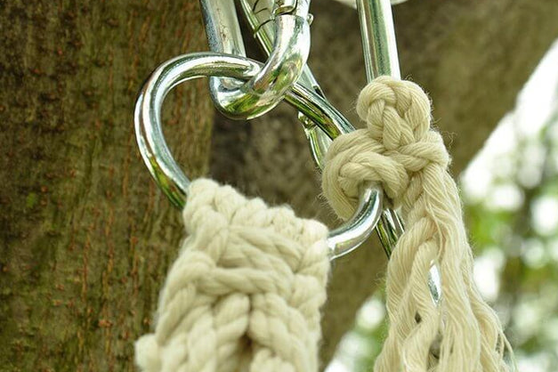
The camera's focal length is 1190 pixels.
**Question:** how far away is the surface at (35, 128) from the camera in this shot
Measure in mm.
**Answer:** 508 mm.

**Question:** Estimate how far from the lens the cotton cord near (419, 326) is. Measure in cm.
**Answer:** 35.7 cm.

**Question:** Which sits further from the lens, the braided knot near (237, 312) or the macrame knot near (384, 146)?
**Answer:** The macrame knot.

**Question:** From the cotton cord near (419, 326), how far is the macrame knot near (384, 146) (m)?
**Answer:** 0.062 m.

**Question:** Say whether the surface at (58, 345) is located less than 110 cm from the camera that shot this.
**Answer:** Yes.

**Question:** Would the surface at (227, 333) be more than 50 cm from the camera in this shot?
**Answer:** No.

